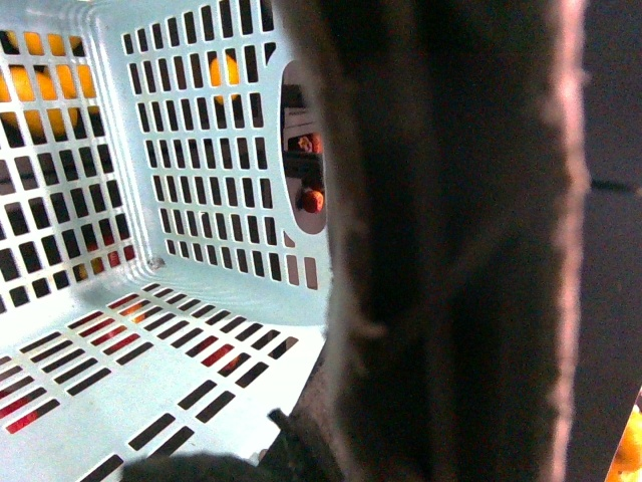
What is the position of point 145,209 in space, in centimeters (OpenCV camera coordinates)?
(-15.4, -3.3, 35.3)

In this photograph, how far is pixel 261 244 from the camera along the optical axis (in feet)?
1.02

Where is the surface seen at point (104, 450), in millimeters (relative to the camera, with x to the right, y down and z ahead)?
(-112, 105, 205)

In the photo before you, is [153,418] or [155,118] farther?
[155,118]

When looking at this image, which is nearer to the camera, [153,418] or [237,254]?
[153,418]

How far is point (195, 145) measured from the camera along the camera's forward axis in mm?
308

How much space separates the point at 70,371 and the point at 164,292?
0.298ft

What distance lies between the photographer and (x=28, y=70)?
0.879ft

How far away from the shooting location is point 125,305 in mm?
322

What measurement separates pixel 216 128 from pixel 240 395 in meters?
0.19

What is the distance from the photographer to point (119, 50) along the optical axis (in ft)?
1.01

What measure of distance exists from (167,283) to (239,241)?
0.259ft

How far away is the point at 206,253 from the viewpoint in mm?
339

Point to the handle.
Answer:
(451, 231)

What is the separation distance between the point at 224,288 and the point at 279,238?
2.69 inches

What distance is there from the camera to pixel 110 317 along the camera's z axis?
0.31m

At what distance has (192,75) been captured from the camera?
11.29 inches

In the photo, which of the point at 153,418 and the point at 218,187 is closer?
the point at 153,418
